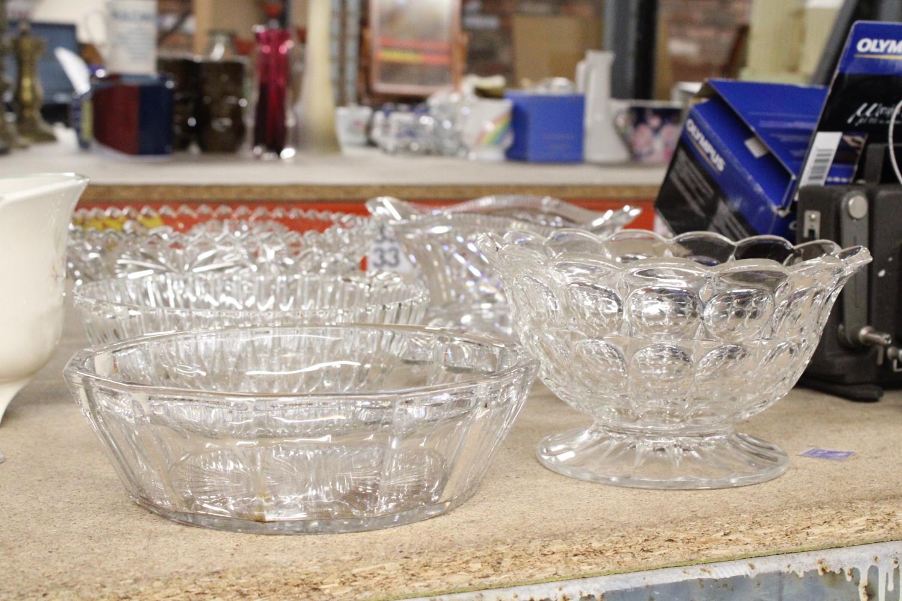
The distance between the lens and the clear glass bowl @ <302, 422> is 0.725 meters.
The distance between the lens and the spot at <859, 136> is 1.013 meters.
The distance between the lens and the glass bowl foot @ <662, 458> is 0.821 meters.
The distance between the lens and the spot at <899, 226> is 0.977 meters.
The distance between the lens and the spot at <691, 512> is 0.765 meters.
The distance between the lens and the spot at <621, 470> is 0.813 meters.
